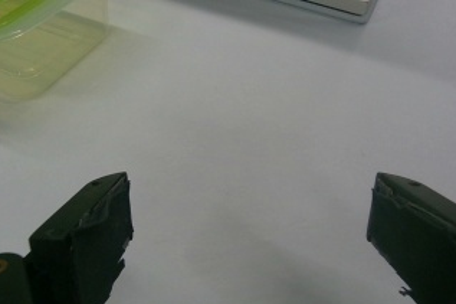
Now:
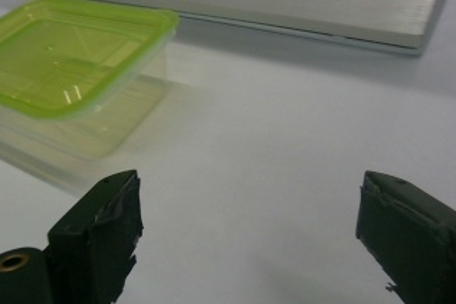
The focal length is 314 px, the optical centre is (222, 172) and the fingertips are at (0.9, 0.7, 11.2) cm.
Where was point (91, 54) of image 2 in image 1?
out of view
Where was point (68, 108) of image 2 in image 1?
out of view
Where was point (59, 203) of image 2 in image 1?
out of view
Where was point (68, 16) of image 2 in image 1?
out of view
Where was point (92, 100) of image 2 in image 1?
[11, 22]
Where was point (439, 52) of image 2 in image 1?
[382, 22]
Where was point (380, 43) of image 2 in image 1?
[327, 7]
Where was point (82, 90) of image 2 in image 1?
out of view
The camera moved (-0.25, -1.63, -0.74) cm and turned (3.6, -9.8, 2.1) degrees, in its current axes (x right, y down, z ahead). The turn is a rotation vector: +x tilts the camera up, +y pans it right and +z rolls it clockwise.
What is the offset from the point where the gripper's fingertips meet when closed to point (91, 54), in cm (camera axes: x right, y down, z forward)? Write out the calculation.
Match in image 1: out of view, so can't triangulate
Estimated depth ≈ 22.9 cm
Right of the camera = (x - centre x) · depth / focal length = (91 - 222) · 22.9 / 314 = -9.6 cm
Down from the camera = (y - centre y) · depth / focal length = (54 - 172) · 22.9 / 314 = -8.6 cm
From the fingertips = (right, down, depth) - fingertips = (-9.6, -8.6, 22.9) - (0.9, 0.7, 11.2) = (-10.5, -9.3, 11.7) cm
Between the fingers? no
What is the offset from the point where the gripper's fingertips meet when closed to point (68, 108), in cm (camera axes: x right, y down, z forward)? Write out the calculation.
Match in image 1: out of view, so can't triangulate
Estimated depth ≈ 15.9 cm
Right of the camera = (x - centre x) · depth / focal length = (68 - 222) · 15.9 / 314 = -7.8 cm
Down from the camera = (y - centre y) · depth / focal length = (108 - 172) · 15.9 / 314 = -3.2 cm
From the fingertips = (right, down, depth) - fingertips = (-7.8, -3.2, 15.9) - (0.9, 0.7, 11.2) = (-8.7, -3.9, 4.7) cm
Between the fingers? no
